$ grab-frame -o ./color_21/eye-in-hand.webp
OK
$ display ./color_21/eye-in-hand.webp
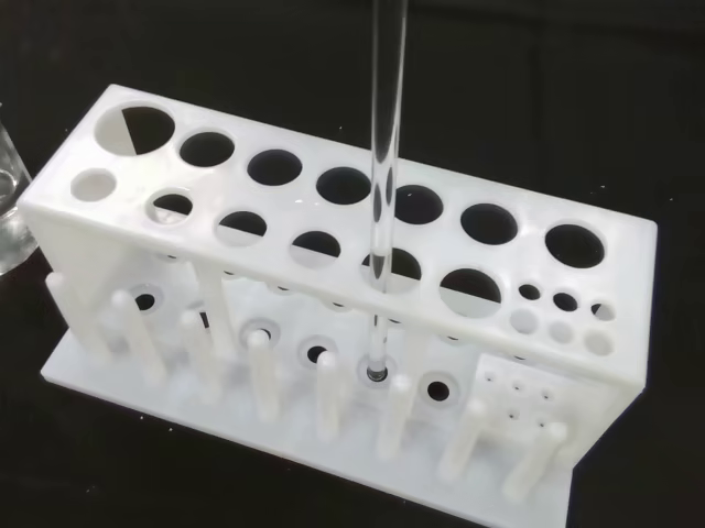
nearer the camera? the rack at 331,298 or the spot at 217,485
The rack at 331,298 is the nearer one.
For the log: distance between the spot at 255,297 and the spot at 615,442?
It's about 17.5 centimeters.
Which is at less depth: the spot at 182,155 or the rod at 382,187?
It's the rod at 382,187.
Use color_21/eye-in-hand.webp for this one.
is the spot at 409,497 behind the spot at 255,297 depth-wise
no
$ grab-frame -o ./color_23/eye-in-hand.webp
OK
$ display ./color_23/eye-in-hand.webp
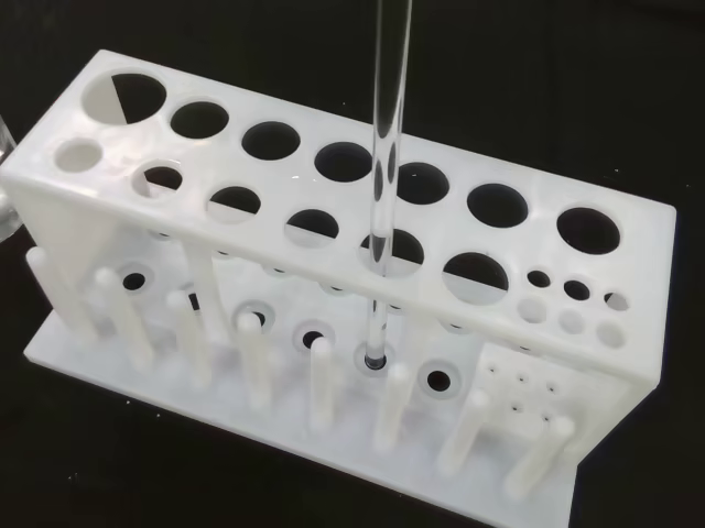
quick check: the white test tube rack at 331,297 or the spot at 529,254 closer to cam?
Closer: the spot at 529,254
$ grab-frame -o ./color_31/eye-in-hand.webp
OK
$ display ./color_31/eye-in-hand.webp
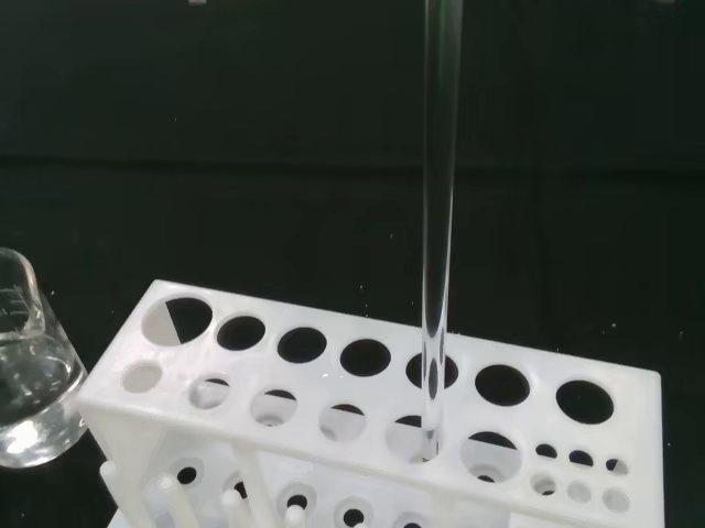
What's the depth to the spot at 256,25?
69.9 centimeters, roughly.
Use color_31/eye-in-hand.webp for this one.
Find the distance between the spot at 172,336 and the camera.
32.7 centimeters or so.
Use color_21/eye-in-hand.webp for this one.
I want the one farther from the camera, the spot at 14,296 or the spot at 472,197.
The spot at 14,296 is further.
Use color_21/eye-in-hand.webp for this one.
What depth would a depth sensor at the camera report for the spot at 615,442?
The spot at 615,442 sits about 29.4 centimeters away.
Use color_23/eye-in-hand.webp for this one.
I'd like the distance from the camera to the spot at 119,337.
I'd say 28.9 centimeters.
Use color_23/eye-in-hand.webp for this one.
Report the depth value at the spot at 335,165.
35.4 centimeters.
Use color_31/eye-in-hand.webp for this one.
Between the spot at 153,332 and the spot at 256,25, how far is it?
About 47.8 centimeters, straight-line.
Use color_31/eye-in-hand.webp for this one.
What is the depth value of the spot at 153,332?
Estimated at 31.1 centimeters.
